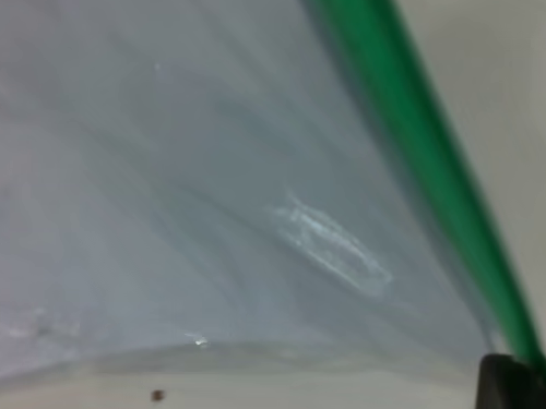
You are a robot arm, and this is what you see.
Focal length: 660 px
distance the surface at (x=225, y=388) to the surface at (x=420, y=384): 6.3 centimetres
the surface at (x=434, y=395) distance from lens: 20.0 centimetres
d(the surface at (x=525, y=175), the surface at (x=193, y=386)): 13.0 centimetres
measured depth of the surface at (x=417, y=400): 20.1 centimetres
